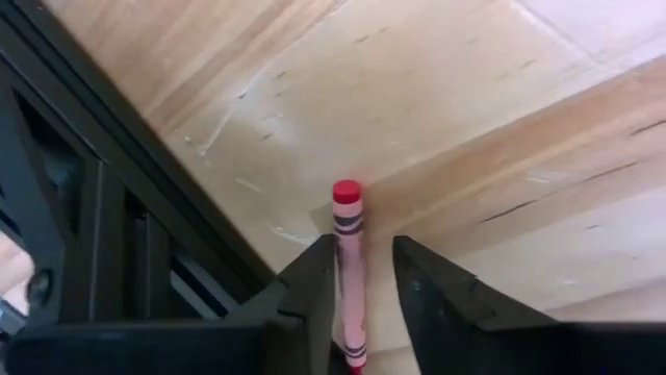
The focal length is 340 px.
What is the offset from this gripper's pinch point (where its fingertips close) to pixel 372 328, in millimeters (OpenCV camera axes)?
(3, 30, 9)

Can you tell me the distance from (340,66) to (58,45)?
73 mm

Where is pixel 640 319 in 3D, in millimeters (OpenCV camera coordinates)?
(80, 34, 87)

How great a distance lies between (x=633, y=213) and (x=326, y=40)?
7.9 cm

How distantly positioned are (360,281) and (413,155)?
1.74 inches

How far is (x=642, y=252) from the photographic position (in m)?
0.078

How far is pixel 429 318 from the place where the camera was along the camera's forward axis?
7.7 centimetres

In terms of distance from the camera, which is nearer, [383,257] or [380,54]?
[380,54]

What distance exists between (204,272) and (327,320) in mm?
43

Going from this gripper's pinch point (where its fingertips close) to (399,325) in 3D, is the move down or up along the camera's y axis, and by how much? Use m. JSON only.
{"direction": "down", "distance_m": 0.027}

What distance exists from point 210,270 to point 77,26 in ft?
0.252

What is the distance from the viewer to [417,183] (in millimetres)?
86

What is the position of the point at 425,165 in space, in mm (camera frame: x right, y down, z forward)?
(22, -6, 83)

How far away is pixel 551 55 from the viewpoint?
64 mm

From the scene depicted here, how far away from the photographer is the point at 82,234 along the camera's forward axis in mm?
77

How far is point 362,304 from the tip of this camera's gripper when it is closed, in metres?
0.018

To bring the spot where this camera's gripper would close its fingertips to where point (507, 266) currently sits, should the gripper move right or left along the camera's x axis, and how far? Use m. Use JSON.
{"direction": "right", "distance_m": 0.036}

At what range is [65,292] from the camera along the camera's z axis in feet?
0.232

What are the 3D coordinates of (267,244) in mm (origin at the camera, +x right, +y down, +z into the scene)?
(-23, 18, 112)

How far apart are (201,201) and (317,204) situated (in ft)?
0.120

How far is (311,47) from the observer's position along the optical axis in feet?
0.251

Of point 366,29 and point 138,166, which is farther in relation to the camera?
point 138,166

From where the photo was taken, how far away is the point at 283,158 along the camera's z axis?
0.094 meters

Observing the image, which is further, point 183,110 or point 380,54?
point 183,110

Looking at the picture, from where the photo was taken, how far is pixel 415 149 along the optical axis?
0.268ft
